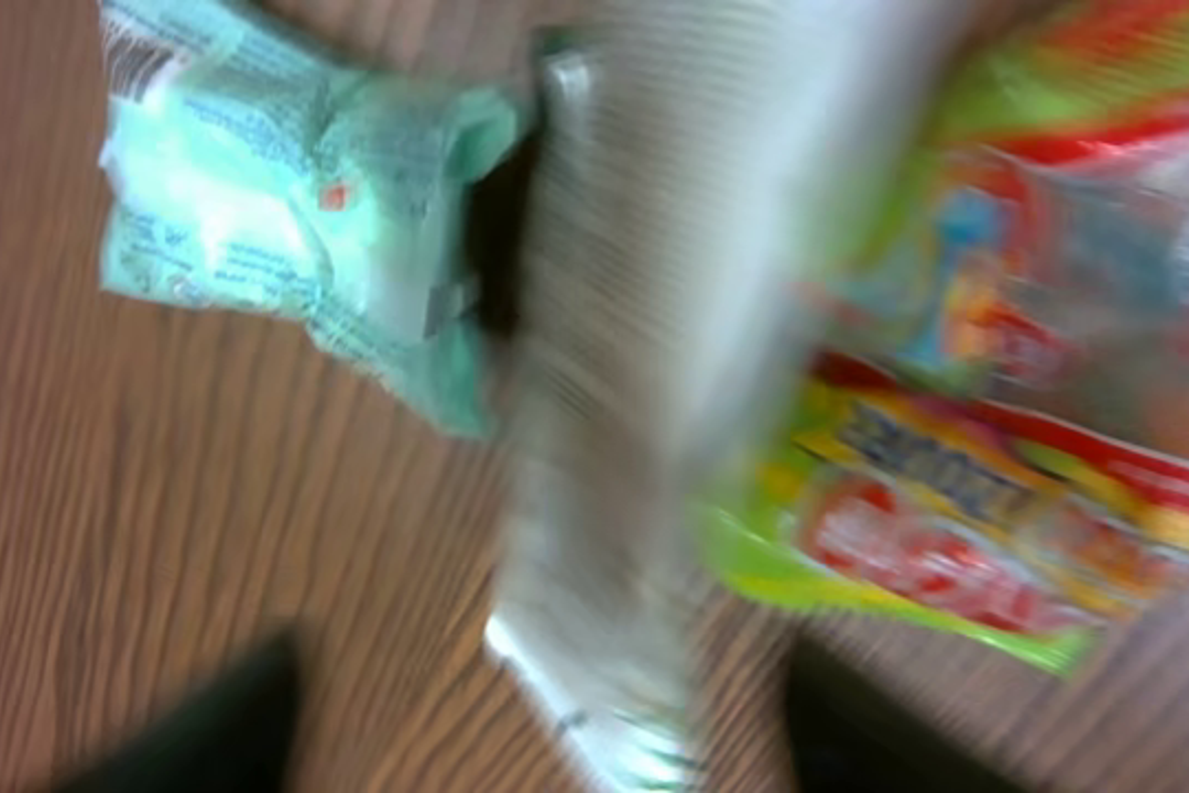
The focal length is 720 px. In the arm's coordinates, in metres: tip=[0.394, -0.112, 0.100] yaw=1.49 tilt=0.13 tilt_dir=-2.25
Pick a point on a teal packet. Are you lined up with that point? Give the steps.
Teal packet: pixel (291, 161)
Going straight down, the gripper lands at: (578, 398)
Gap right in the image ≈ -0.054 m
Gap up in the image ≈ 0.060 m
Image right, in the arm's axes = (cos(yaw), sin(yaw)) = (cos(1.49), sin(1.49)) = (0.081, 0.997)
Image up, in the arm's axes = (-sin(yaw), cos(yaw)) = (-0.997, 0.081)
Move = gap right × image right + gap up × image up = -0.054 × (0.081, 0.997) + 0.060 × (-0.997, 0.081) = (-0.064, -0.049) m
Target = tip + move = (0.394, -0.112) + (-0.064, -0.049) = (0.330, -0.161) m
Distance to move = √((-0.064)² + (-0.049)²) = 0.081 m
Lined up (within 0.02 m)? 0.081 ≥ 0.02, so no
